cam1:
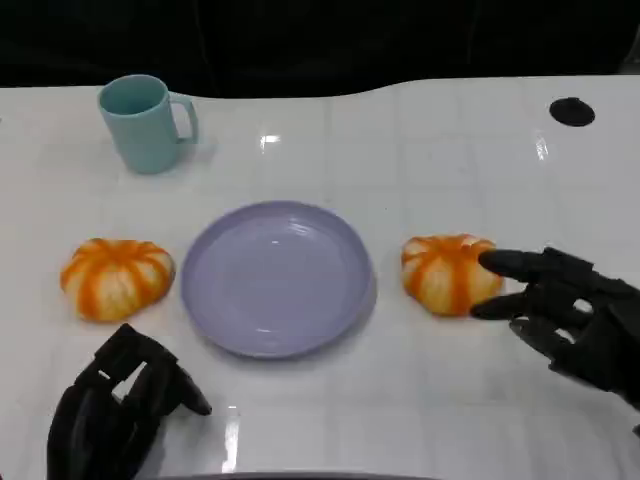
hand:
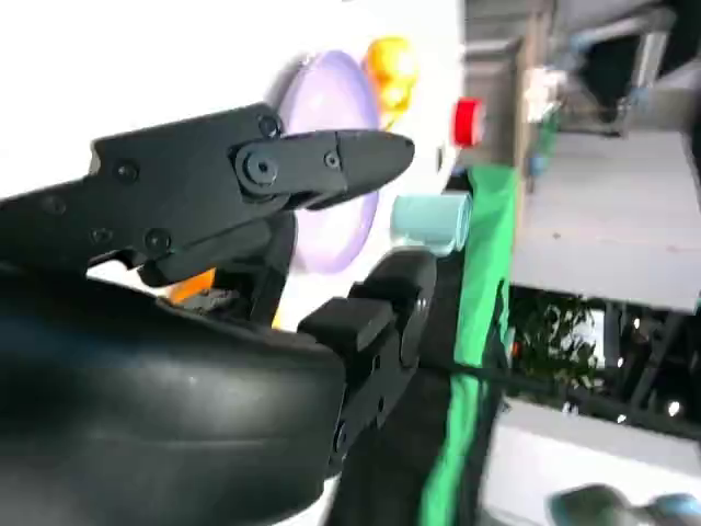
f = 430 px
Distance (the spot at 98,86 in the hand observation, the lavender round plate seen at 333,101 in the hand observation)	0.23 m.
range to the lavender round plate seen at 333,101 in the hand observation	0.38 m.
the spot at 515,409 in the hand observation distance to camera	2.37 m.
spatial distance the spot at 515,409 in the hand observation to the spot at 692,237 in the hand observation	1.33 m.
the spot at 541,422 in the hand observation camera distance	2.25 m.
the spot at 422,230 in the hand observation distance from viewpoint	0.58 m.
